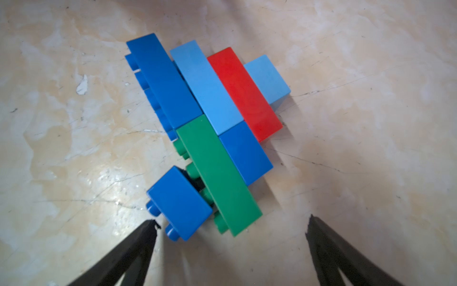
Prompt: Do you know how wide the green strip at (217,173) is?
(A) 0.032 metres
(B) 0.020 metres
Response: (B) 0.020 metres

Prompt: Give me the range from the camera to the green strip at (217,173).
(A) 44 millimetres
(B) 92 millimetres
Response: (B) 92 millimetres

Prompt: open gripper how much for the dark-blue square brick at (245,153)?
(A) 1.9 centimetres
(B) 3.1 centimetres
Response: (A) 1.9 centimetres

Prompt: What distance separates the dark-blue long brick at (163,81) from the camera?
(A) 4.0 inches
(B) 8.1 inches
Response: (A) 4.0 inches

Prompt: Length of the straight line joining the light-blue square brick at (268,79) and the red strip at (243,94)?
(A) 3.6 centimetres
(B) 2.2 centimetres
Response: (B) 2.2 centimetres

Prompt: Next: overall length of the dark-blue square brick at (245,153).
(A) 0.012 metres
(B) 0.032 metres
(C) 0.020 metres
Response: (B) 0.032 metres

